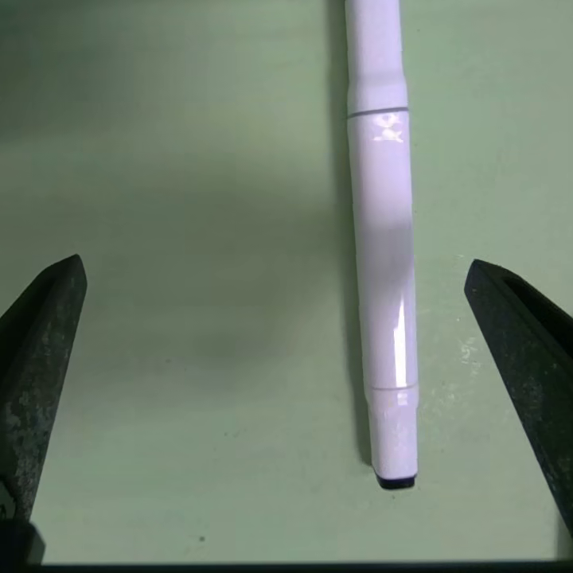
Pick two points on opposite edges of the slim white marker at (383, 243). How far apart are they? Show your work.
Real size ~ 1.7 cm
Edge pixels: (356, 245), (413, 242)
Size in pixels = sqrt((413 - 356)**2 + (245 - 242)**2) = 57 px
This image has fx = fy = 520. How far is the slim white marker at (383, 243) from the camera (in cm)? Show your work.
Distance = focal length * real size / size in pixels = 520 * 1.7 / 57 = 15.5 cm
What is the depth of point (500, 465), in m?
0.179
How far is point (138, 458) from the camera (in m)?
0.177
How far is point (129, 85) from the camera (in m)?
0.153
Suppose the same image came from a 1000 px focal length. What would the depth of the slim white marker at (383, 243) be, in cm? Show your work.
Distance = focal length * real size / size in pixels = 1000 * 1.7 / 57 = 29.8 cm
